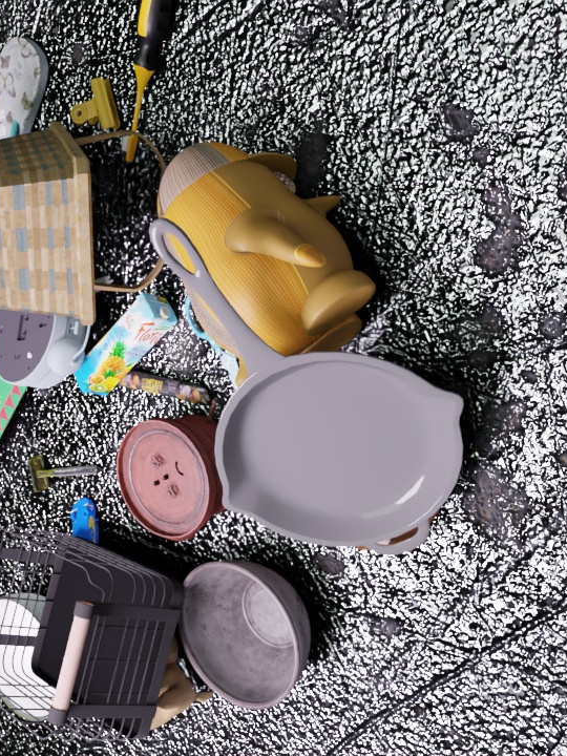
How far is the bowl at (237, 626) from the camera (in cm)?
93.5
